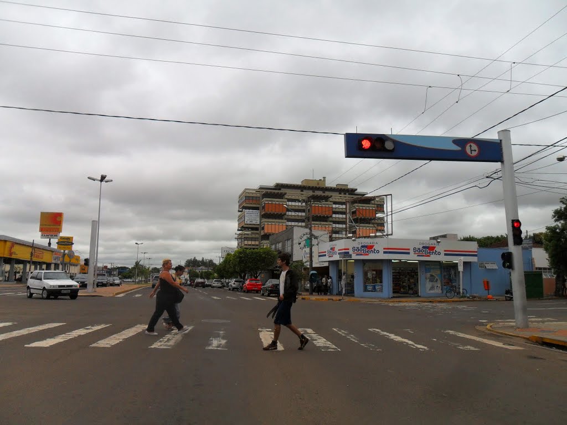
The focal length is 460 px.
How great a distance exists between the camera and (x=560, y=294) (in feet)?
132

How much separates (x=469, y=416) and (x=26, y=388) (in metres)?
5.32

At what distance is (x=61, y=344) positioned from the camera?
8.94m

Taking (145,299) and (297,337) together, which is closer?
(297,337)

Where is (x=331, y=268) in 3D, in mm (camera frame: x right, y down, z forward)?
(4452, 5224, 42844)

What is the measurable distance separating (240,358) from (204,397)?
2.57m

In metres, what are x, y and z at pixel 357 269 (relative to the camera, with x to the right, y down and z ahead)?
(6.09, 4.69, 37.72)

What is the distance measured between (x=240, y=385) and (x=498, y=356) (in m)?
5.77

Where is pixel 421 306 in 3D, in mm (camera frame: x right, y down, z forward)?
(8041, 5463, 26828)

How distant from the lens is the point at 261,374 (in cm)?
692

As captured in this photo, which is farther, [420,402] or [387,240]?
[387,240]

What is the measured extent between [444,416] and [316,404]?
144 centimetres

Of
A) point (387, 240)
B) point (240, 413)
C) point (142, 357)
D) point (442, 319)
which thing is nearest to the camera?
point (240, 413)

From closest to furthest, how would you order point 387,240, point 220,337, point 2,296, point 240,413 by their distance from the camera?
point 240,413, point 220,337, point 2,296, point 387,240

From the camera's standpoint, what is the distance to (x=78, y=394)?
18.1 feet

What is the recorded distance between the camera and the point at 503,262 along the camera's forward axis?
49.6 ft

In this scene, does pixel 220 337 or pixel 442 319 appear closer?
pixel 220 337

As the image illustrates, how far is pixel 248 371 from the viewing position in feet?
23.4

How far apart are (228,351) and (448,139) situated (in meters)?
10.2

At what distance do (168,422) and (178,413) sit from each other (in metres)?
0.28

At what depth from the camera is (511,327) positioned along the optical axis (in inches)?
582

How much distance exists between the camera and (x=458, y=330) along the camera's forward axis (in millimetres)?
13898

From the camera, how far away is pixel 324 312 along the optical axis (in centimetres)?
1989
